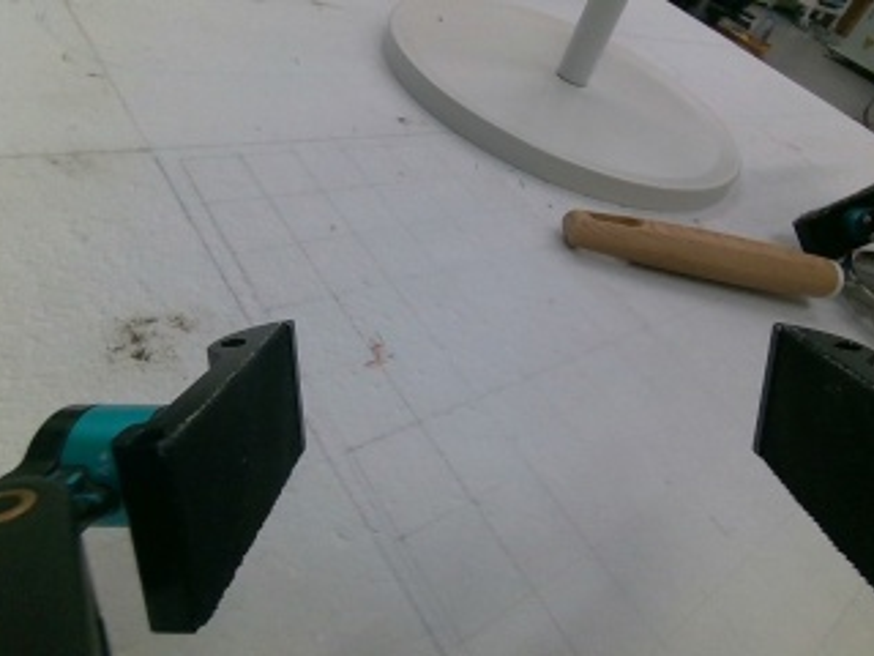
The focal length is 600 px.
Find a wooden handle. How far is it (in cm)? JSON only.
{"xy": [678, 250], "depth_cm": 23.1}
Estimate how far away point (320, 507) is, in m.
0.13
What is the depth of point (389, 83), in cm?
28.4
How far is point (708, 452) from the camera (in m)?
0.18
